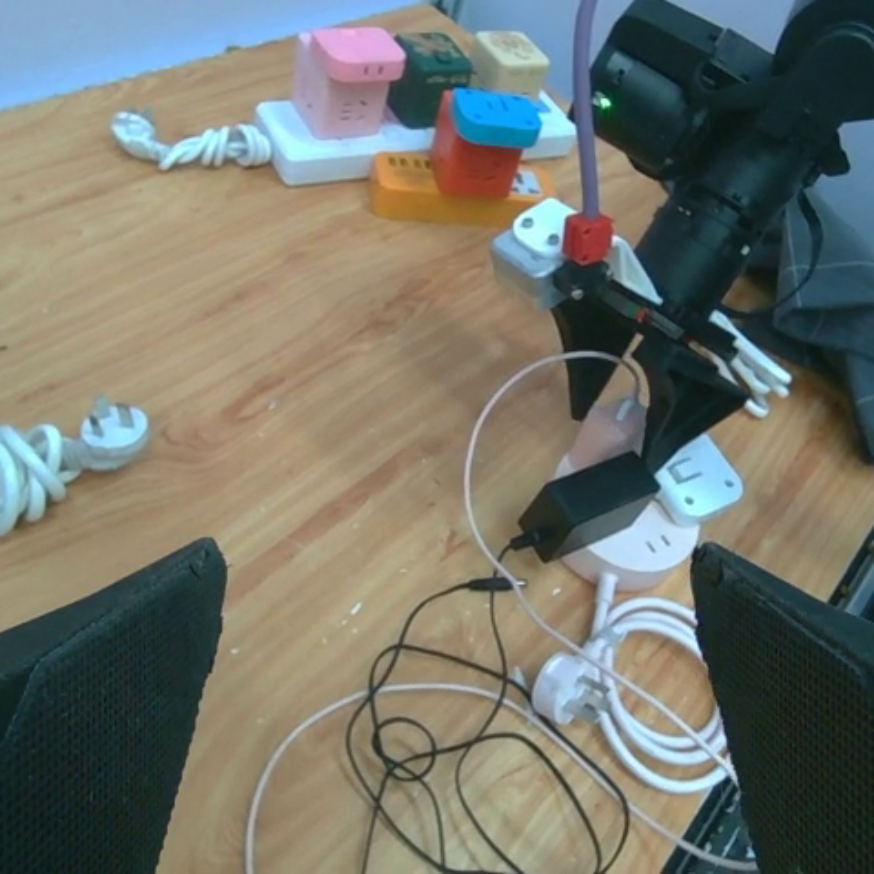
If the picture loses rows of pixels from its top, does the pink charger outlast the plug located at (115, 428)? no
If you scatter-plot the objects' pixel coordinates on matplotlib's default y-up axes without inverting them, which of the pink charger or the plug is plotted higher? the plug
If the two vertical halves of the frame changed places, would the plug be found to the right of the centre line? yes
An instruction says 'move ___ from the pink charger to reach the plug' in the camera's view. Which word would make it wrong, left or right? right
